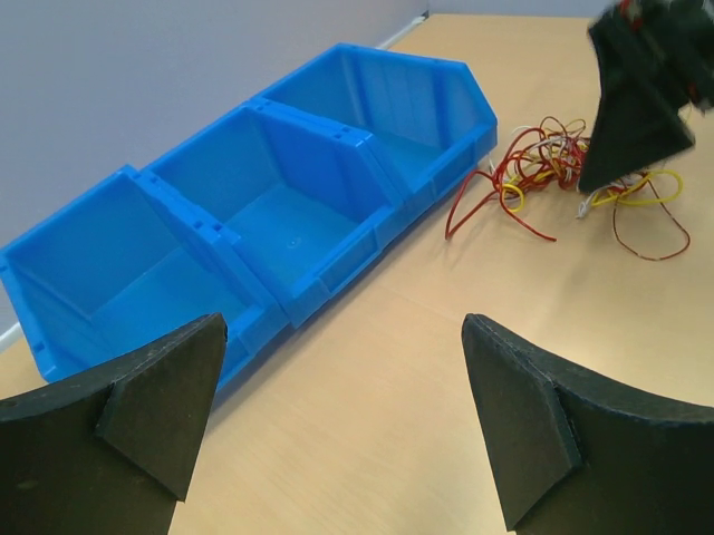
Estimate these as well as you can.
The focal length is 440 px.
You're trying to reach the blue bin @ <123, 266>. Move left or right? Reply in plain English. The blue bin @ <123, 266>? left.
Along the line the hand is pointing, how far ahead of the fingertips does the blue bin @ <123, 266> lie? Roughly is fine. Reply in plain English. The blue bin @ <123, 266> is 228 millimetres ahead.
